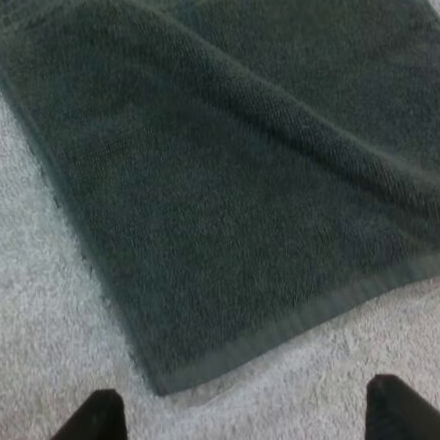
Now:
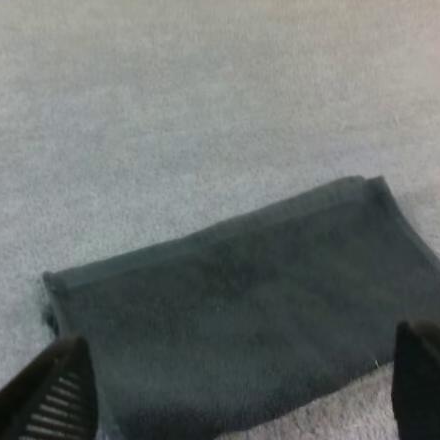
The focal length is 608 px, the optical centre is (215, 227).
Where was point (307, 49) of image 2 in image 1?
out of view
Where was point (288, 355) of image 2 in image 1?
[244, 48]
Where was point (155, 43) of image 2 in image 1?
out of view
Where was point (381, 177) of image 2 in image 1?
out of view
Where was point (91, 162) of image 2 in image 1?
out of view
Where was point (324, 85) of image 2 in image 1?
out of view
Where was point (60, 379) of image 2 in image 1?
on the gripper
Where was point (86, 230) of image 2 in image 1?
out of view
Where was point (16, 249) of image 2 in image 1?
out of view
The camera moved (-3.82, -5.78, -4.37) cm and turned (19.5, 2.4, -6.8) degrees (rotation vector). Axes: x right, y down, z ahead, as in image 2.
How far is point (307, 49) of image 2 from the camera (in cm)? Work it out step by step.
In image 1: out of view, so can't triangulate
Depth by eye ~ 54.4 cm
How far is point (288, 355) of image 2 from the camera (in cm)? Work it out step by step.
In image 1: (244, 48)
Lens distortion: small
Without the rotation = (244, 48) rotated by (-19.5, -2.4, 6.8) degrees = (226, 263)
Disparity in y = 263 - 355 = -92 px
Pixels from centre = 263 - 227 = 36 px
Depth = (focal length * move down - pixels from centre * move ahead) / disparity = (608 * (-5.78) - 36 * (-4.37)) / (-92) = (-3514.24 - (-157.32)) / (-92) = -3356.92 / (-92) = 36.5 cm
